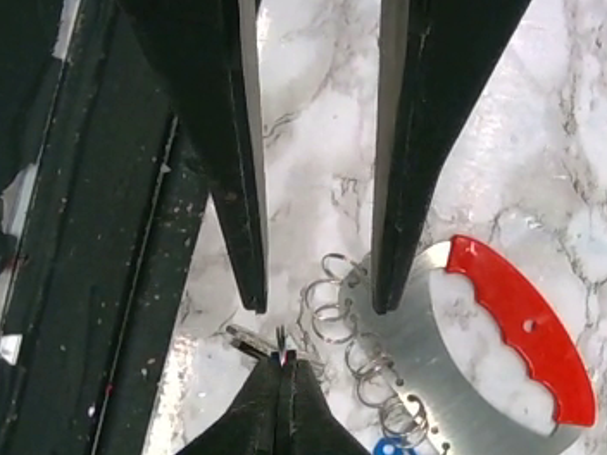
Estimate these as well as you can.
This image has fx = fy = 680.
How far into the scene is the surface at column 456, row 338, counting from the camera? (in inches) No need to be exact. approx. 13 inches
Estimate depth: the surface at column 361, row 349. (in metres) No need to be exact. approx. 0.34 metres
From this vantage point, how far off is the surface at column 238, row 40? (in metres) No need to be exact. approx. 0.11 metres
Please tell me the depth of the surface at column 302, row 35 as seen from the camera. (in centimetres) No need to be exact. approx. 36 centimetres
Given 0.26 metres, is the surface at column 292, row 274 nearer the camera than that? nope
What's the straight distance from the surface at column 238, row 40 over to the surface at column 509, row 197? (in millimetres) approx. 268 millimetres
